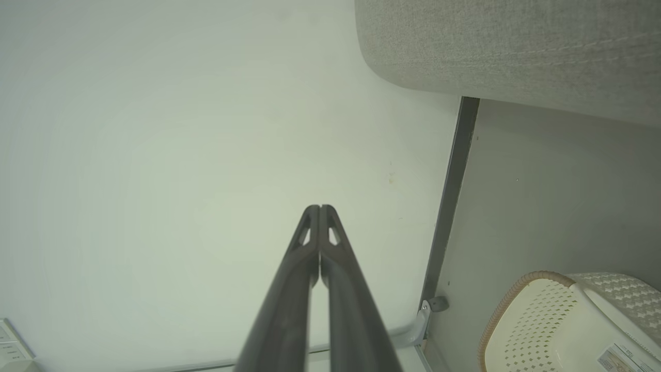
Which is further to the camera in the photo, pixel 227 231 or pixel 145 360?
pixel 145 360

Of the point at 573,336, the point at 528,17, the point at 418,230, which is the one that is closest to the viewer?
the point at 528,17

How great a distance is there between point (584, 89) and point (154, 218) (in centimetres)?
73.3

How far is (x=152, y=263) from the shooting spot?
2.112ft

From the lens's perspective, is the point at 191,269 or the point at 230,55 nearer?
the point at 230,55

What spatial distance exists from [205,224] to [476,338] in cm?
81.4

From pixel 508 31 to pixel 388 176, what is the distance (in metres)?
0.52

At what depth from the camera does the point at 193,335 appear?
0.80 m

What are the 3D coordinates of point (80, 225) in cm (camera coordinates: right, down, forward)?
(-58.5, 5.0, 55.7)

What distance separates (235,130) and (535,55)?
0.52 meters

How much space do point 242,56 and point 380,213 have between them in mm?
498

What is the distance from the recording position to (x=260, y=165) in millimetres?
588

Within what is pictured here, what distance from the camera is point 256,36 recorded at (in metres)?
0.47

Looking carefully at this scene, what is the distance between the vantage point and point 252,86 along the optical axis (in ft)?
1.67

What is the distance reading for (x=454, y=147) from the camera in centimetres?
65.7

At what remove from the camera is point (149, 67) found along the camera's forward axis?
1.490 feet

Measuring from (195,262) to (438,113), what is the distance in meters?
0.74

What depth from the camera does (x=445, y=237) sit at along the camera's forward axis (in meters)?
0.79

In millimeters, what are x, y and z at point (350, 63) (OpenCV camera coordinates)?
(40, -294, 521)

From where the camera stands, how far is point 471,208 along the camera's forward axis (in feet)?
2.27

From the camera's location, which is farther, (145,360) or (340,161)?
(145,360)

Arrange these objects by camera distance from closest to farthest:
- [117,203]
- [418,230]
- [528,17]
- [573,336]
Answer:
[528,17], [573,336], [117,203], [418,230]

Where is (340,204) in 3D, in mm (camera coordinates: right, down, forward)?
(24, 1, 676)
